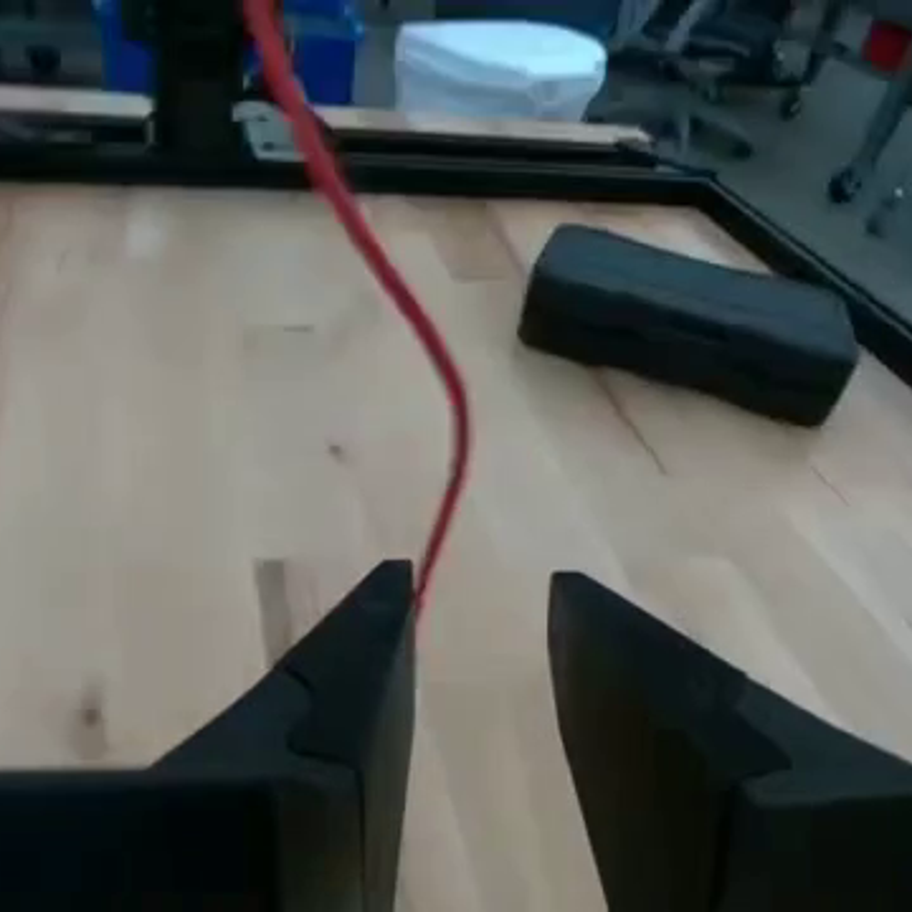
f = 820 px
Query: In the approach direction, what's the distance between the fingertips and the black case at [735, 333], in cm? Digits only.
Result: 28.5
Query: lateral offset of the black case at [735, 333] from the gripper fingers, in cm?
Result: right: 14.2
